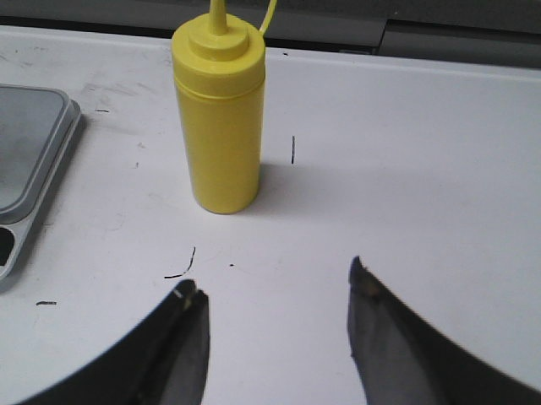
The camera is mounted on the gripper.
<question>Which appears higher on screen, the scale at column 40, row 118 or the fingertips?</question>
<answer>The scale at column 40, row 118</answer>
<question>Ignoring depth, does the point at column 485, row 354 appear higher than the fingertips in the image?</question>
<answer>No</answer>
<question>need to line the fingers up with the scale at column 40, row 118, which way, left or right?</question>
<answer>Left</answer>
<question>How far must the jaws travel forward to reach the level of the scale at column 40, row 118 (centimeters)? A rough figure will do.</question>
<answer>29 centimeters</answer>
